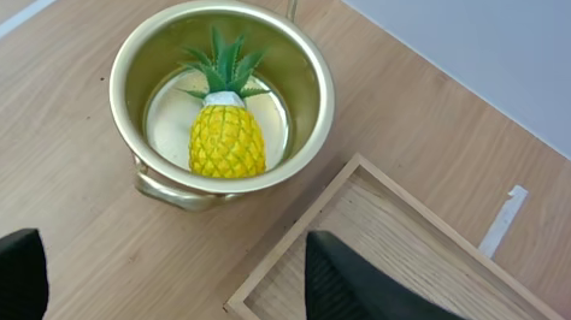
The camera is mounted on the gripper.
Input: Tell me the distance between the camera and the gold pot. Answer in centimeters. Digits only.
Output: 40.1
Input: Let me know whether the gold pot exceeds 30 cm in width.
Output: No.
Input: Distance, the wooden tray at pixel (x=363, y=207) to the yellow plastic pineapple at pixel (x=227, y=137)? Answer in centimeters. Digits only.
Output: 13.0
